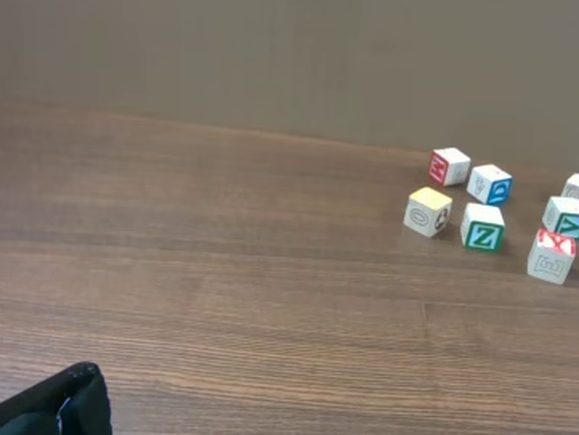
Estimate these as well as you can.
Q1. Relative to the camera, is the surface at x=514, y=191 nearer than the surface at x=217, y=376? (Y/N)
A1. N

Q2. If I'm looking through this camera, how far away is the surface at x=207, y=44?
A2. about 23.4 inches

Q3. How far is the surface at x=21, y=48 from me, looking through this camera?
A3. about 24.6 inches

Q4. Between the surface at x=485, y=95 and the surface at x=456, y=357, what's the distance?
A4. about 14.1 inches

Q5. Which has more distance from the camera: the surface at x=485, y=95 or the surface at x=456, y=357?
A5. the surface at x=485, y=95

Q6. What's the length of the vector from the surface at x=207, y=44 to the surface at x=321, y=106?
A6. about 5.7 inches

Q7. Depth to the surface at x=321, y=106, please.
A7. about 24.1 inches

